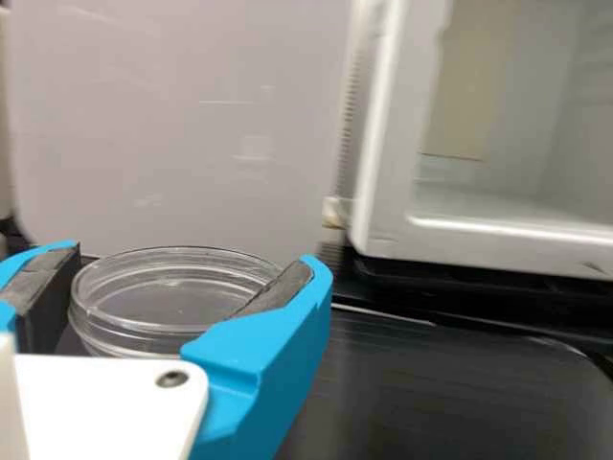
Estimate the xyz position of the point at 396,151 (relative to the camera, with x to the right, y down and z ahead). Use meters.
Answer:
(0.071, -0.061, 0.340)

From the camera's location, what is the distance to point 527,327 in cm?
34.7

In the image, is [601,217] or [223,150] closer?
[223,150]

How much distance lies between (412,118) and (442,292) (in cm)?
14.5

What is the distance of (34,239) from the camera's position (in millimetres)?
389

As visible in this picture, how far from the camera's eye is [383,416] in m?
0.229

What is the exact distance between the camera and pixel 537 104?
583 millimetres

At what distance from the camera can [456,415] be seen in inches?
9.30

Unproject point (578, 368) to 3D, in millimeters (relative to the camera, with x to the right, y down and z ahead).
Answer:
(188, 96, 300)

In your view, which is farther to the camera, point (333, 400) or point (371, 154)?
point (371, 154)

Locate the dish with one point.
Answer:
[171,292]

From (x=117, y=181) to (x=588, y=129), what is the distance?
0.543 metres

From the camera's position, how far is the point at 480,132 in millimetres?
599

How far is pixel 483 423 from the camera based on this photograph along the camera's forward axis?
234 millimetres

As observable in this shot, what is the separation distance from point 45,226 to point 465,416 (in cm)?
36.6

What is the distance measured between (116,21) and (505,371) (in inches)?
14.89

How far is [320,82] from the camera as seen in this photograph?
0.348 meters

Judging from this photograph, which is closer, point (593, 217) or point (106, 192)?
point (106, 192)
